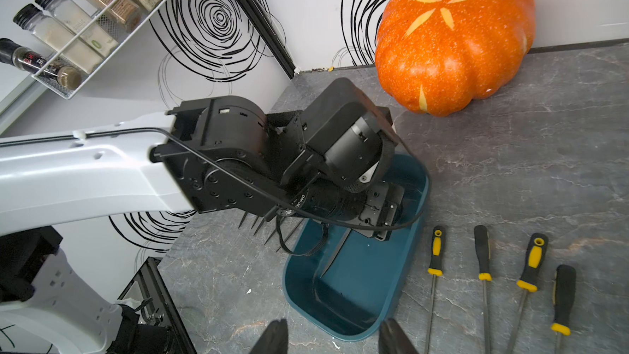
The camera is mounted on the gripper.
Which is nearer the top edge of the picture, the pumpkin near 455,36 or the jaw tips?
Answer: The pumpkin near 455,36
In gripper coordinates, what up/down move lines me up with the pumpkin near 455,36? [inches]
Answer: 4.9 in up
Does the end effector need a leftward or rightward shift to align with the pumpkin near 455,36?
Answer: Right
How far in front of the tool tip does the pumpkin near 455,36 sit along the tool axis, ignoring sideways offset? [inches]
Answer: 12.4 in
